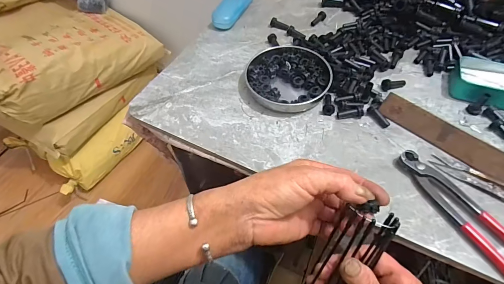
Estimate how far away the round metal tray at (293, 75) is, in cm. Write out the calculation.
Edge pixels: (244, 79), (333, 79)
Actual span ≈ 15.0 cm
Apparent span = 333 − 244 = 89 px
Focal length ≈ 290 px
Depth = focal length × actual span ÷ apparent span = 290 × 15.0 ÷ 89 = 48.9 cm
